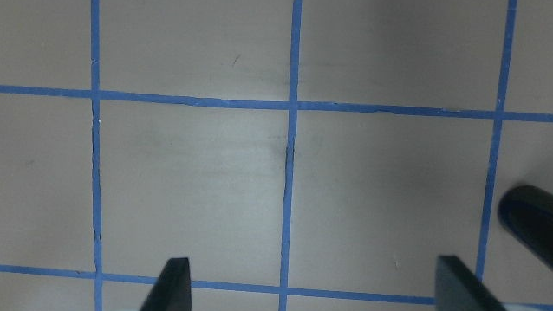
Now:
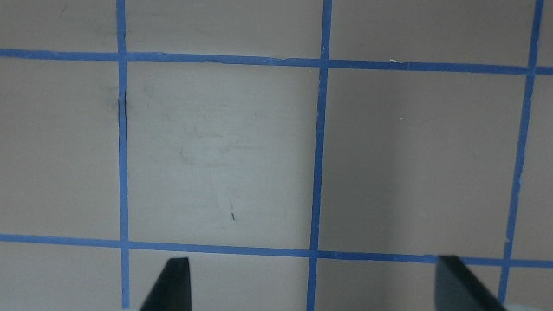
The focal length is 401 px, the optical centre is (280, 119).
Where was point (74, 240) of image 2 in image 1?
[231, 285]
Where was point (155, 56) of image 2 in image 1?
[326, 106]
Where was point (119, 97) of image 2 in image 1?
[287, 145]
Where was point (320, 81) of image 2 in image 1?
[493, 133]
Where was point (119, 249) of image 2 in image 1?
[277, 295]
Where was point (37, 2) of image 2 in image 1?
[211, 50]
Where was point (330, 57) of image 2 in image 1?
[505, 109]
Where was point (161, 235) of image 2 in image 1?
[320, 282]
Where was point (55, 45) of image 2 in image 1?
[225, 93]
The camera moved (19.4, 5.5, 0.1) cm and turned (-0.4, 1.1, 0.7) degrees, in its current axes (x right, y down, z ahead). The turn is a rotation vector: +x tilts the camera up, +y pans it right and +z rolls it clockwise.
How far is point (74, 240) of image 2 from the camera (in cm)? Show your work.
Same point in image 1: (231, 285)
Lens distortion: small
Without the rotation = (231, 285) rotated by (0.4, -1.1, -0.7) degrees = (225, 283)
Shift in x = 225 − 74 = 151 px
Pixels from centre = 225 − 280 = -55 px
Depth = (focal length × move right − pixels from centre × move ahead) ÷ shift = (401 × 19.4 − (-55) × 0.1) ÷ 151 = (7779.4 − (-5.5)) ÷ 151 = 7784.9 ÷ 151 = 51.6 cm
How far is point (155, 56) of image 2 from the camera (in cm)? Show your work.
Same point in image 1: (326, 106)
Lens distortion: small
Without the rotation = (326, 106) rotated by (0.4, -1.1, -0.7) degrees = (318, 103)
Shift in x = 318 − 155 = 163 px
Pixels from centre = 318 − 280 = 38 px
Depth = (focal length × move right − pixels from centre × move ahead) ÷ shift = (401 × 19.4 − 38 × 0.1) ÷ 163 = (7779.4 − 3.8) ÷ 163 = 7775.6 ÷ 163 = 47.7 cm
